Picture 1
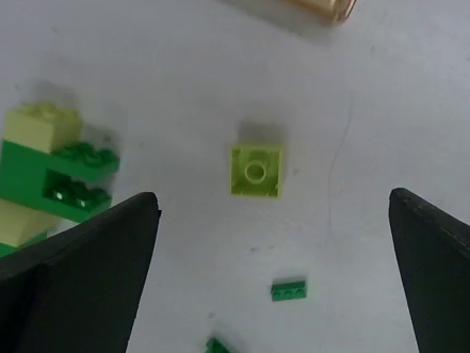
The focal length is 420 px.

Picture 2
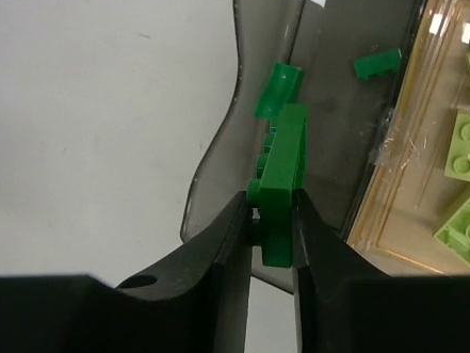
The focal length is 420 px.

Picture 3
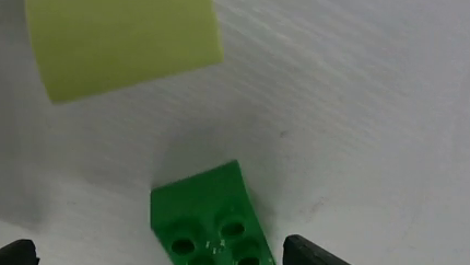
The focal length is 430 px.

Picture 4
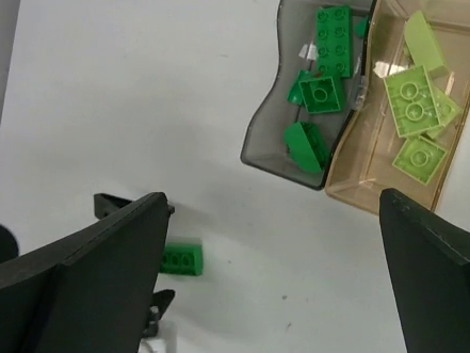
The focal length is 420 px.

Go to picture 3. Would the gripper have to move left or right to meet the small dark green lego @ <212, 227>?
right

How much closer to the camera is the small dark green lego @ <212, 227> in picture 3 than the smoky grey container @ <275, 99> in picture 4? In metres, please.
0.240

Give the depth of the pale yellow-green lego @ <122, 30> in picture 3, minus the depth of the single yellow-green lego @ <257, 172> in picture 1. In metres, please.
-0.189

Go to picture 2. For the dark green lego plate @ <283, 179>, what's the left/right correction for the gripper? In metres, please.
0.004 to the right

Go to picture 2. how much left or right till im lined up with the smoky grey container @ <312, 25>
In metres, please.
0.020 to the right

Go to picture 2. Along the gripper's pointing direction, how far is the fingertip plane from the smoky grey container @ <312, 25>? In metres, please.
0.121

